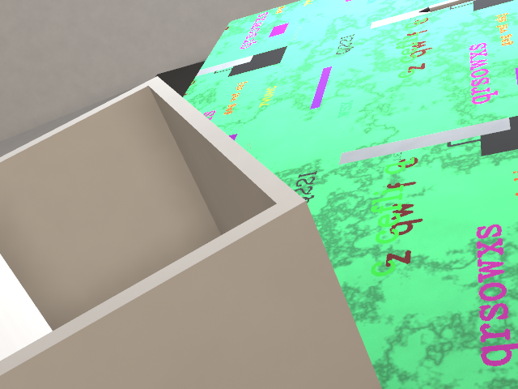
- Roughly how far is the surface at (82, 225) from the surface at (354, 25) in the actual scene? Tell me briefly.
- Around 57.2cm.
- Is the surface at (82, 225) in excess of 100cm from the lens? (Y/N)
- N
- the camera and the surface at (354, 25) less than 70cm apart? (Y/N)
- N
- For the surface at (53, 282) and the surface at (267, 123), whose distance to the camera is larger? Tell me briefly.
- The surface at (267, 123) sits farther back.
- Please identify which of the surface at (216, 37) and the surface at (226, 371) is nearest the camera. Tell me briefly.
- The surface at (226, 371), by the look of it.
- i need the depth for the surface at (102, 203)
Tell me briefly.
- Somewhere near 64.9cm.
